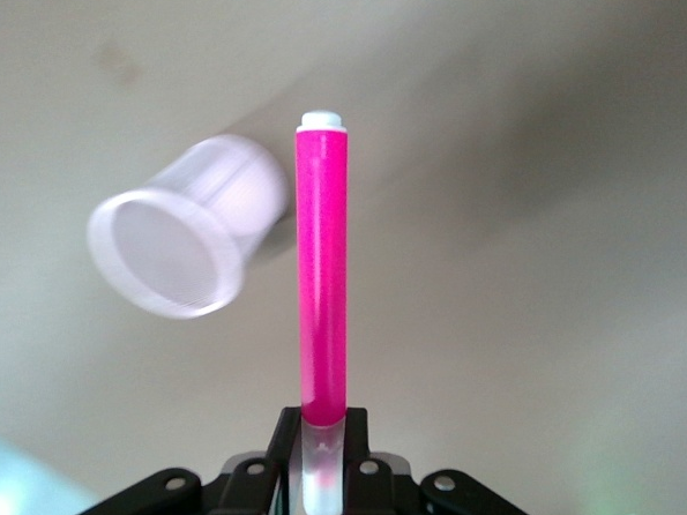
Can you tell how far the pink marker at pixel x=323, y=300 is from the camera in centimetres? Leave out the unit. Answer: 13.9
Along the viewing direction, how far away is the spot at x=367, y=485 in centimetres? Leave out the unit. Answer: 10.9
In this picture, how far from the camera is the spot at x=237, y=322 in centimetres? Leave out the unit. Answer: 43.1
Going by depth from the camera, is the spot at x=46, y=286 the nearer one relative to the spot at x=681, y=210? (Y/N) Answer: N
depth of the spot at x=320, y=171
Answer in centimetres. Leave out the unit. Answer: 13.1
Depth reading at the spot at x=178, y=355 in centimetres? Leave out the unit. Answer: 48.0
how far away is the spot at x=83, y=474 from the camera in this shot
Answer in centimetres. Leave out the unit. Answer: 68.9
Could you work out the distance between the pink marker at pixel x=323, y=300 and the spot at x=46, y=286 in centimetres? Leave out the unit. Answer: 43.9
